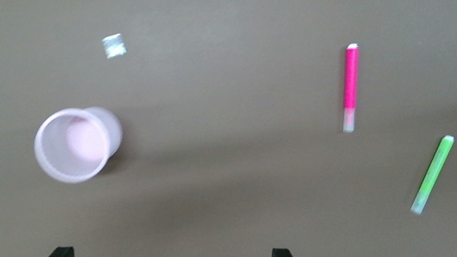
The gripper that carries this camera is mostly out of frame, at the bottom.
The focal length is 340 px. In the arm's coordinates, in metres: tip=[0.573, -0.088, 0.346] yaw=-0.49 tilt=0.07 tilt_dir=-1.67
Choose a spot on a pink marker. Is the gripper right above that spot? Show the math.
Pink marker: pixel (351, 69)
Where the gripper would land: (182, 135)
Offset right in the picture ~ 0.253 m
Offset up in the picture ~ 0.093 m
Picture right, in the arm's axes = (cos(yaw), sin(yaw)) = (cos(-0.49), sin(-0.49)) = (0.882, -0.471)
Picture up, in the arm's axes = (-sin(yaw), cos(yaw)) = (0.471, 0.882)
Move = offset right * picture right + offset up * picture up = 0.253 * (0.882, -0.471) + 0.093 * (0.471, 0.882) = (0.267, -0.037) m
Target = tip + move = (0.573, -0.088) + (0.267, -0.037) = (0.840, -0.125) m
Distance to move = sqrt(0.267**2 + (-0.037)**2) = 0.270 m
Lined up (within 0.02 m)? 0.270 >= 0.02, so no
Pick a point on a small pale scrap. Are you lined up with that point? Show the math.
Small pale scrap: pixel (115, 47)
Where the gripper would land: (182, 135)
Offset right in the picture ~ -0.094 m
Offset up in the picture ~ 0.134 m
Picture right, in the arm's axes = (cos(yaw), sin(yaw)) = (cos(-0.49), sin(-0.49)) = (0.882, -0.471)
Picture up, in the arm's axes = (-sin(yaw), cos(yaw)) = (0.471, 0.882)
Move = offset right * picture right + offset up * picture up = -0.094 * (0.882, -0.471) + 0.134 * (0.471, 0.882) = (-0.020, 0.162) m
Target = tip + move = (0.573, -0.088) + (-0.020, 0.162) = (0.553, 0.074) m
Distance to move = sqrt((-0.020)**2 + 0.162**2) = 0.163 m
Lined up (within 0.02 m)? 0.163 >= 0.02, so no
